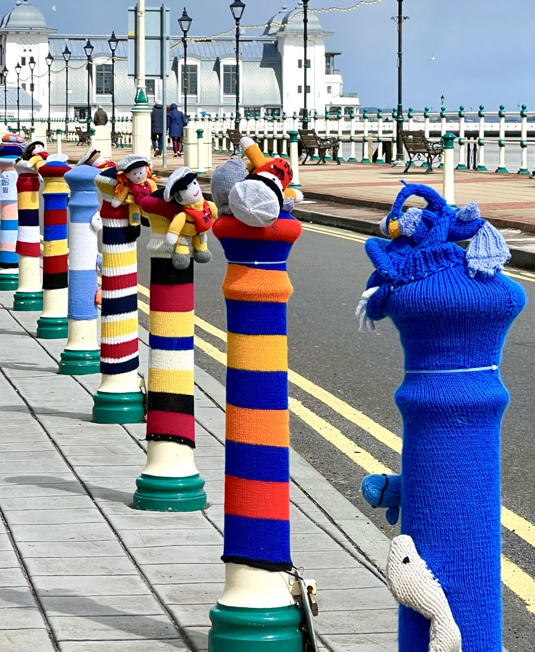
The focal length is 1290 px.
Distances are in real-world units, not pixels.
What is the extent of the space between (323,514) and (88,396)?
110 inches

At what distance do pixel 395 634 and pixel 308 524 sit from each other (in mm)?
1183

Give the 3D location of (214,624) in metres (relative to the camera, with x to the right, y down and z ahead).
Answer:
(-0.16, 0.90, 3.89)

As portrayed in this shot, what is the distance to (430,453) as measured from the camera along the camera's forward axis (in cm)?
289

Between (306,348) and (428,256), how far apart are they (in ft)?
22.3

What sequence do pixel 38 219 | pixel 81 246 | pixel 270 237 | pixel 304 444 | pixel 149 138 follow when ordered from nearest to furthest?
pixel 270 237, pixel 304 444, pixel 81 246, pixel 38 219, pixel 149 138

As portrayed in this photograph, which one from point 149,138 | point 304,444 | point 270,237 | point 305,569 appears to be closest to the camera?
point 270,237

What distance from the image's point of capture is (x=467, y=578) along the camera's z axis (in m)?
2.87

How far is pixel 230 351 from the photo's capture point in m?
4.03

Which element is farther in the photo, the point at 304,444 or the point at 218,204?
the point at 304,444

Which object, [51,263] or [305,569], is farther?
[51,263]

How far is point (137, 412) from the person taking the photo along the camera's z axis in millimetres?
7199

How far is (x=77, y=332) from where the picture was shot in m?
8.48

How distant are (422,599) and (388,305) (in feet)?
2.23

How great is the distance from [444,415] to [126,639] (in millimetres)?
1689

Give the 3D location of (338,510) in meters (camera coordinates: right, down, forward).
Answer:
(0.30, 0.79, 5.54)

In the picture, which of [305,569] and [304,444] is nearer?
[305,569]

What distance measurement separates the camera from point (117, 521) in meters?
5.39

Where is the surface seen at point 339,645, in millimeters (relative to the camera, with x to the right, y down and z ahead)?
(228, 1007, 4055)

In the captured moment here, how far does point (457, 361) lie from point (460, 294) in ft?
0.50

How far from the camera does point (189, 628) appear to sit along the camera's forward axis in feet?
13.7

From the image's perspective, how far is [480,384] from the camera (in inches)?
114

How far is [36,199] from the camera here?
11250 millimetres
